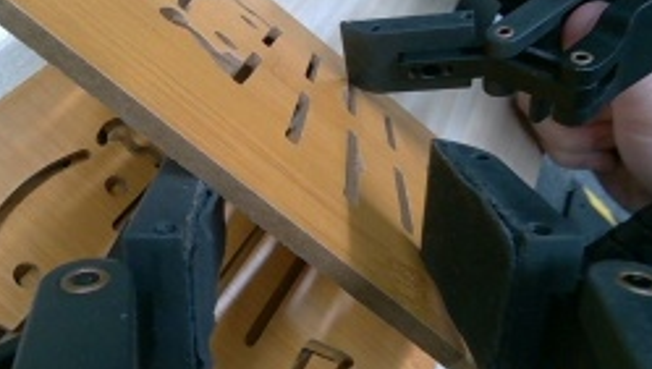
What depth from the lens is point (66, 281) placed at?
68mm

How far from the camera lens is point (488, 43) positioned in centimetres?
16.5

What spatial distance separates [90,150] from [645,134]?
196 mm

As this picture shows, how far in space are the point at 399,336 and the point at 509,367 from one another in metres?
0.10

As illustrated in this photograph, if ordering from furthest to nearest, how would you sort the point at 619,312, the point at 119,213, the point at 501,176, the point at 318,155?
the point at 119,213, the point at 318,155, the point at 501,176, the point at 619,312

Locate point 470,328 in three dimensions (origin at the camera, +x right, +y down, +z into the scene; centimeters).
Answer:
(2.2, 2.2, 9.0)

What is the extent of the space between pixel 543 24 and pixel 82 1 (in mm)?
128

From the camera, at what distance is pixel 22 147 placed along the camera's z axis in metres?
0.14

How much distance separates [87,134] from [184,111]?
7.2 centimetres

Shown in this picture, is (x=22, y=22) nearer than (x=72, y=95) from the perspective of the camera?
Yes

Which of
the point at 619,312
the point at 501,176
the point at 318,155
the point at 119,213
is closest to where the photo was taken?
the point at 619,312

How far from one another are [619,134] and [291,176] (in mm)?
180

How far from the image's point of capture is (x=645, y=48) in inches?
6.64

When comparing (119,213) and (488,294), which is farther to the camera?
(119,213)

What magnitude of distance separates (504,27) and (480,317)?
105mm

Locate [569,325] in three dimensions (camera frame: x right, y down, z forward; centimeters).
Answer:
(3.2, 1.9, 7.8)

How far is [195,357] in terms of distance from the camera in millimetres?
77

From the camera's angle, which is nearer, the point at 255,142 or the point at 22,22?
the point at 22,22

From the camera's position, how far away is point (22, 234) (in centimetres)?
13.0

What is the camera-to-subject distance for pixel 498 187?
8.8 cm

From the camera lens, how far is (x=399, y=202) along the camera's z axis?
0.14m

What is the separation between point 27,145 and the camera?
136 millimetres

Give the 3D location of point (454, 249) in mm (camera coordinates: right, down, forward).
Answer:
(20, 10, 95)
